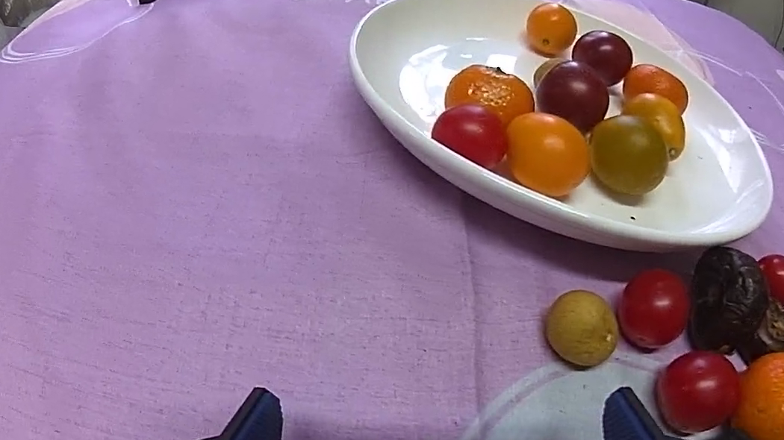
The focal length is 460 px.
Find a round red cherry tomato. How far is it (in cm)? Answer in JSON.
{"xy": [470, 131], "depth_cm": 17.9}
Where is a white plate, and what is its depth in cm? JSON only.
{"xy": [417, 40], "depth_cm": 26.3}
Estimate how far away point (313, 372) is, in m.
0.147
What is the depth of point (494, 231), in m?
0.193
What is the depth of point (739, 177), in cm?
23.2
